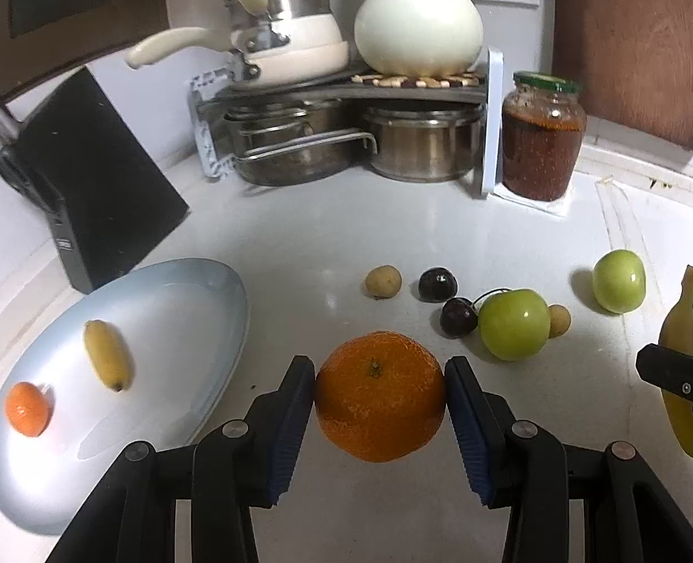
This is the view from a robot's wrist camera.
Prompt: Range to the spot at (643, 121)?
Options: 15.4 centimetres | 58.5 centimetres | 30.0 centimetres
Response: 30.0 centimetres

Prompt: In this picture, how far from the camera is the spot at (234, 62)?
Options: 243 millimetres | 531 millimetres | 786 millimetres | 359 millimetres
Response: 359 millimetres

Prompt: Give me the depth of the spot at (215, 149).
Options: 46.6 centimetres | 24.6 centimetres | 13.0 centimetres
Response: 46.6 centimetres

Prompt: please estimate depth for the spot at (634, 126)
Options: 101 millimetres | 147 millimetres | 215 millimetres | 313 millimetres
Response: 313 millimetres

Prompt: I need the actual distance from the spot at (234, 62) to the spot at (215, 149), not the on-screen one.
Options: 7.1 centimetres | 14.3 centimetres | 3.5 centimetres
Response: 14.3 centimetres

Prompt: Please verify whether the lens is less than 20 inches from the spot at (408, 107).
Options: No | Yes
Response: Yes

